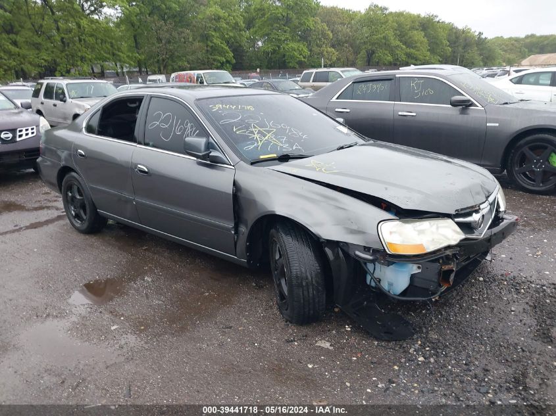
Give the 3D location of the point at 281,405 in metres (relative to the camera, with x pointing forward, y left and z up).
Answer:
(2.46, -0.02, -1.10)

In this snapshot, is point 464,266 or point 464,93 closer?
point 464,266

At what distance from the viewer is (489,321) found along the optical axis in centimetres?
309

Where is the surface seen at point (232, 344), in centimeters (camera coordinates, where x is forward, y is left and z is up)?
(302, 31, -94)

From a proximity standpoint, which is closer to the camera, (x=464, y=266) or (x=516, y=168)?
(x=464, y=266)

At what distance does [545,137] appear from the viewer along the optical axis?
564cm

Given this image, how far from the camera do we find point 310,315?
3.03m

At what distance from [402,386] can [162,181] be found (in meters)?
2.52

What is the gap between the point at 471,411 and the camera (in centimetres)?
232

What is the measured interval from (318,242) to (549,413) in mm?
1562

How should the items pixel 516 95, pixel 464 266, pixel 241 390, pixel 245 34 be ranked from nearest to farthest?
pixel 241 390 < pixel 464 266 < pixel 516 95 < pixel 245 34

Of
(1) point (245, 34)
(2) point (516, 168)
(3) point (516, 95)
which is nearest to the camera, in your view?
(2) point (516, 168)

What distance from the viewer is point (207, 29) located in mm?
53938

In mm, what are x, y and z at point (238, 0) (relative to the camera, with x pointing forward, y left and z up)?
(73000, 6531, 34396)

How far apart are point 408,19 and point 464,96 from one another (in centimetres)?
7761

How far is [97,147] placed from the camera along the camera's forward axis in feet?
15.0

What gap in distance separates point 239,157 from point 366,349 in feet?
5.53

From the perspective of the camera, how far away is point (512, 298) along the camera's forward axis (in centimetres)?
338

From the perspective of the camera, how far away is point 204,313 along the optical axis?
11.3ft

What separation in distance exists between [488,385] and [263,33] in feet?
215

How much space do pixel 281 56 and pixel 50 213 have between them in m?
60.8

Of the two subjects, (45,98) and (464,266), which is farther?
(45,98)

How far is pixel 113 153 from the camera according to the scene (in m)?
4.35
